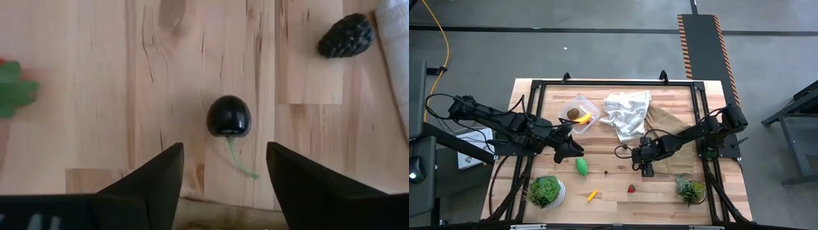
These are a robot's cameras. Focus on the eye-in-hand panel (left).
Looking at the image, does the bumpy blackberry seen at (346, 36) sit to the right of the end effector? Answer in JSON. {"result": true}
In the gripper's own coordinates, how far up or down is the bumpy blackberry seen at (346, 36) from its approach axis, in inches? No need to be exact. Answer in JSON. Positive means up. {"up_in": 2}
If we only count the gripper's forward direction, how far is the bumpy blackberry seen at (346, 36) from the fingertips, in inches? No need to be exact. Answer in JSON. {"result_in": 1}
